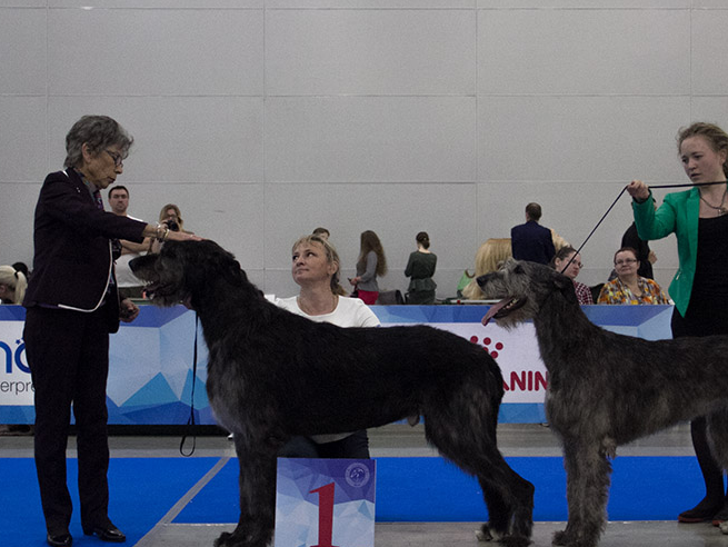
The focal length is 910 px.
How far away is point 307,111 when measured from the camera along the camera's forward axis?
11826 millimetres

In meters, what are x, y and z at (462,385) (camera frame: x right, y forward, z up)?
(0.39, 3.57, -0.44)

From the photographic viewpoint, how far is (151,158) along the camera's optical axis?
38.9 feet

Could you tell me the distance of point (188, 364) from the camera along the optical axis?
22.4 feet

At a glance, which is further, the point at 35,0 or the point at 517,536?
the point at 35,0

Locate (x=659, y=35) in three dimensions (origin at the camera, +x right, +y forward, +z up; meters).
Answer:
(3.83, 11.66, 3.09)

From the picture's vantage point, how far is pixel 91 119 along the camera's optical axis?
3.98 m

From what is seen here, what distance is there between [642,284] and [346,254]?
5474mm

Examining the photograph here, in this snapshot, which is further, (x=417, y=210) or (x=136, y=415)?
(x=417, y=210)

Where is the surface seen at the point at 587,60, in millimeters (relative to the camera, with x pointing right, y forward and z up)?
(2906, 11732, 2769)

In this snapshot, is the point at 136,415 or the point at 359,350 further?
the point at 136,415

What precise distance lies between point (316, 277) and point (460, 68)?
8206 millimetres

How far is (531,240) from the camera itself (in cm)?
954

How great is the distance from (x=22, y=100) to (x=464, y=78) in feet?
18.6

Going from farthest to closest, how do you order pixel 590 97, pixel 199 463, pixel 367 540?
pixel 590 97
pixel 199 463
pixel 367 540

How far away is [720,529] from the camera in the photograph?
4020mm

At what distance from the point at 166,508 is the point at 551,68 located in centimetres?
873

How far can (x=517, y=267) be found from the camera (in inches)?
149

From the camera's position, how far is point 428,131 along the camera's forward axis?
38.7ft

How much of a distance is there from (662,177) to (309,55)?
487 cm

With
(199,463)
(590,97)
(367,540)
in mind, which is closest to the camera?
(367,540)

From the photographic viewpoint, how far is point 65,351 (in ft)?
12.7

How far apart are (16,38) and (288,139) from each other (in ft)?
12.1
